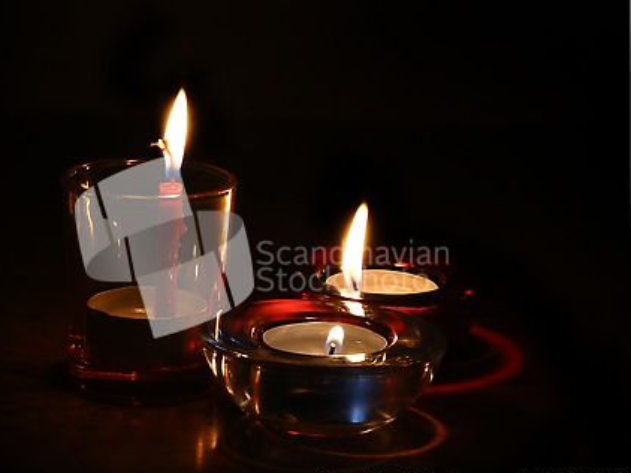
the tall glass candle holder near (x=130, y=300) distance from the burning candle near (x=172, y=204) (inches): 1.6
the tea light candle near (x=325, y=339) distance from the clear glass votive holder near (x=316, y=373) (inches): 2.2
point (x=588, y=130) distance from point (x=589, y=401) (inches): 13.2
